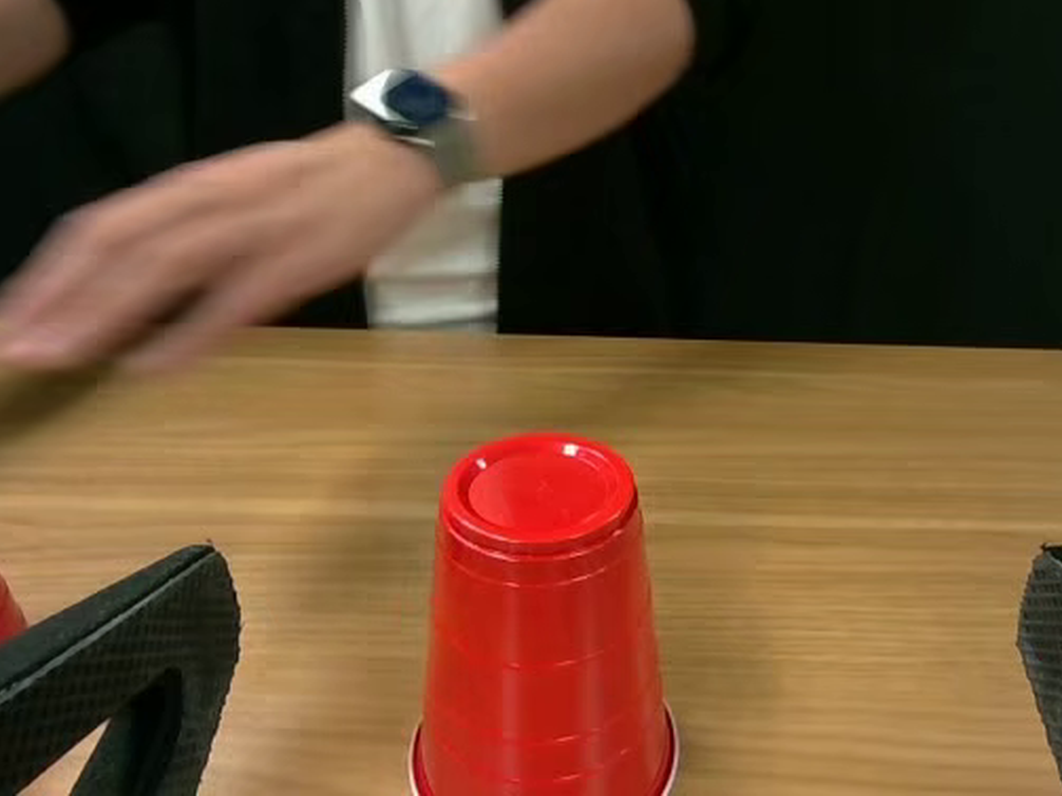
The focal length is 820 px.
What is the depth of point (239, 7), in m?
0.591
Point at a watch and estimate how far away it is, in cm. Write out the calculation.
Location: (406, 104)
Edge pixels: (408, 146), (453, 93)
Span in the image = sqrt((453 - 408)^2 + (146 - 93)^2) = 70 px
Real span ≈ 3.5 cm
Depth = focal length * real span / span in the image = 820 * 3.5 / 70 = 41.0 cm
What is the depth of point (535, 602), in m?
0.239
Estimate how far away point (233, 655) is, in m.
0.097
